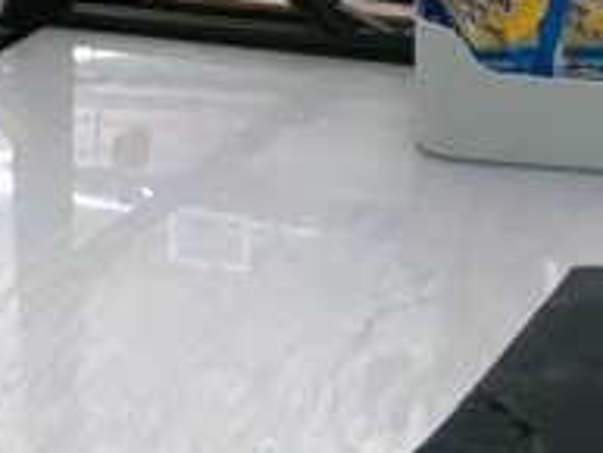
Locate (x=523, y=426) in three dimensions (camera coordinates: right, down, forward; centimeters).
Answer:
(1.5, 1.3, 6.8)

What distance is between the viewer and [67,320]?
0.428 m

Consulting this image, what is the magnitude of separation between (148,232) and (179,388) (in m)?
0.126

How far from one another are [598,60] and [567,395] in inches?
20.79

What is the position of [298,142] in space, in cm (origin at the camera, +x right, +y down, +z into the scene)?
(0.0, -5.0, 60.2)

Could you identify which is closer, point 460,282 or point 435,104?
point 460,282

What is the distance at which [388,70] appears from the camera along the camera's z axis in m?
0.731

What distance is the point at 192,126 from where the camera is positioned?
2.043 ft

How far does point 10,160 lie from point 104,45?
211 millimetres

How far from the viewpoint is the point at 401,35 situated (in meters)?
0.738

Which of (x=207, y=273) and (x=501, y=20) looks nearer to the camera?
(x=207, y=273)

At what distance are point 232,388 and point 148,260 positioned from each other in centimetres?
10.5

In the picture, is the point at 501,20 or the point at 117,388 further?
the point at 501,20

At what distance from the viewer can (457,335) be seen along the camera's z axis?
0.419 metres

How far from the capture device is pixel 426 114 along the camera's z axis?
1.915 feet

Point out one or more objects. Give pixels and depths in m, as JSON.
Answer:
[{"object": "white plastic tray", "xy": [567, 123], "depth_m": 0.558}, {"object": "blue-and-yellow crinkly plastic noodle packets", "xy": [567, 17], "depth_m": 0.548}]

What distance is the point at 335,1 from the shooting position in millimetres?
744

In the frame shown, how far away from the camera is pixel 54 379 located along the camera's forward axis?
15.52 inches
